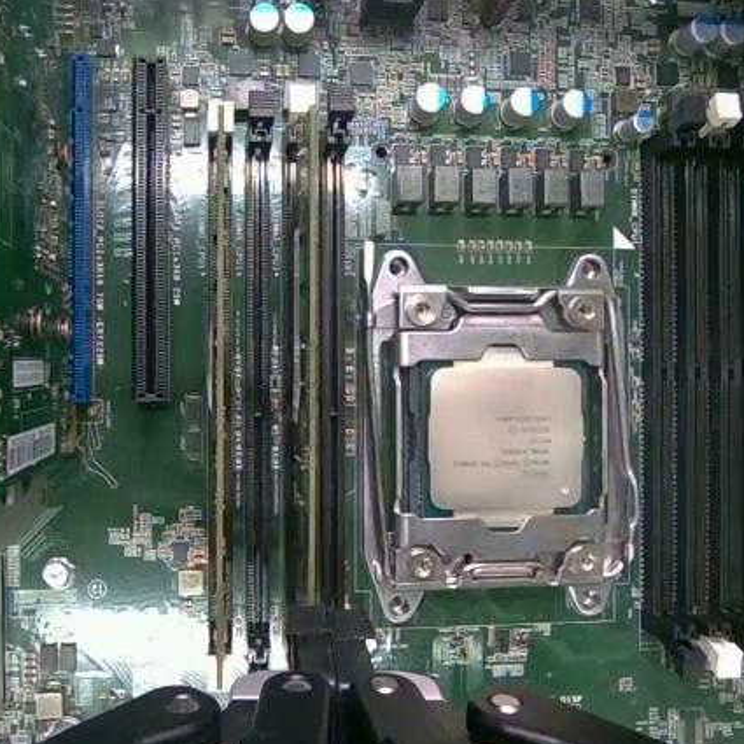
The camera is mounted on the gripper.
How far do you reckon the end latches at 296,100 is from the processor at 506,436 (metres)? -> The distance is about 0.104 metres.
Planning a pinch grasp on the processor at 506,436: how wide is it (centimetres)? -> Around 4.4 centimetres across.
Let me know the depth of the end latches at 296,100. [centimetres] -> Maybe 17.2 centimetres.
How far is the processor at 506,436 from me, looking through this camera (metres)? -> Maybe 0.188 metres.
